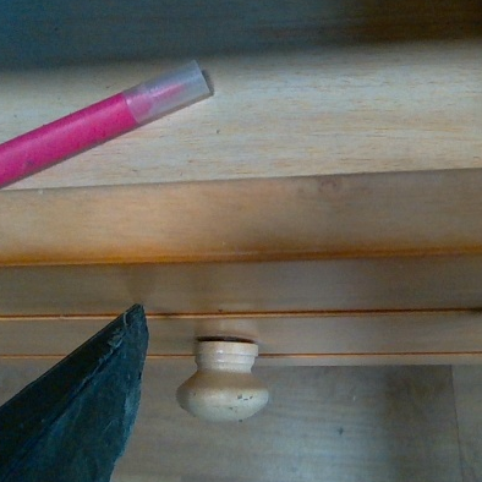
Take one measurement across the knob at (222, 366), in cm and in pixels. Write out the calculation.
Actual size: about 2.0 cm
Opposite edges: (222, 335), (222, 421)
Size in pixels = 421 - 335 = 86 px
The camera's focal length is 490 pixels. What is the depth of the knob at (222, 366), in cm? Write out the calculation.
Depth = focal length * actual size / size in pixels = 490 * 2.0 / 86 = 11.4 cm
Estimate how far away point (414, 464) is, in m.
0.40
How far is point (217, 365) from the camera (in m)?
0.12
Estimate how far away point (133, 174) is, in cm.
19.1
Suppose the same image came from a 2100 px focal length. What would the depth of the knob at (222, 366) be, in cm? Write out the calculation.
Depth = focal length * actual size / size in pixels = 2100 * 2.0 / 86 = 48.8 cm
